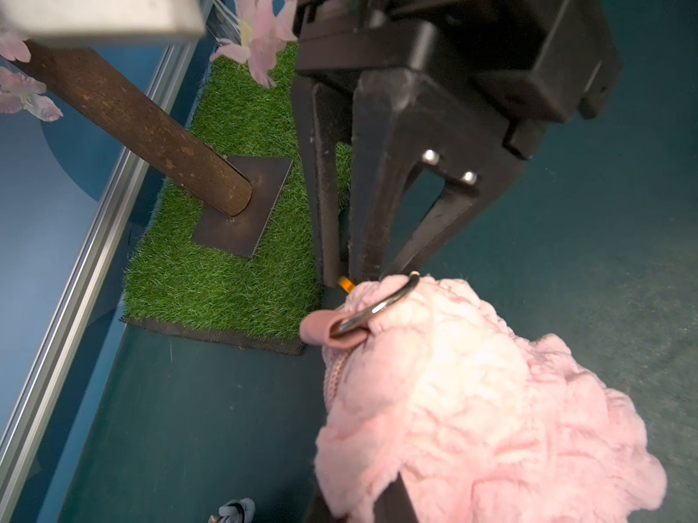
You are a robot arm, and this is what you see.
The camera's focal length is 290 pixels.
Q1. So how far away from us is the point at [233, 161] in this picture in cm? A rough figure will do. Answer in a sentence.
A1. From the lens, the point at [233, 161] is about 45cm away.

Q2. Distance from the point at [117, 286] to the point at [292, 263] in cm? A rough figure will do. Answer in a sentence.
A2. The distance from the point at [292, 263] to the point at [117, 286] is 29cm.

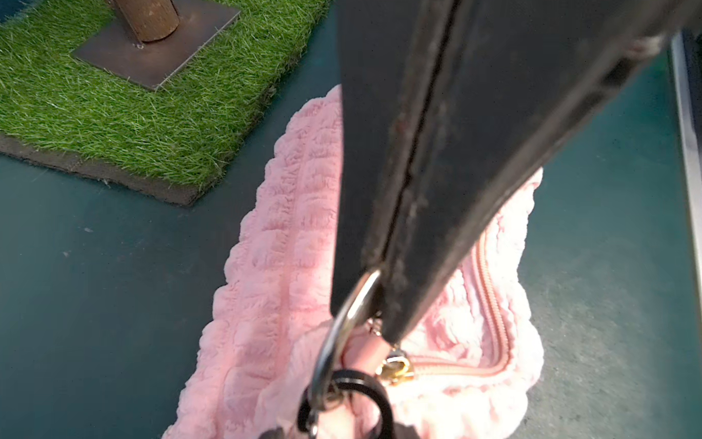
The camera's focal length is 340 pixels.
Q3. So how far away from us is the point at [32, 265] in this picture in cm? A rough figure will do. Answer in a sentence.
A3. From the lens, the point at [32, 265] is about 25cm away.

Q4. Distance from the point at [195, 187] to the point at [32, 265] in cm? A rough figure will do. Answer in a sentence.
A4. The distance from the point at [32, 265] to the point at [195, 187] is 13cm.

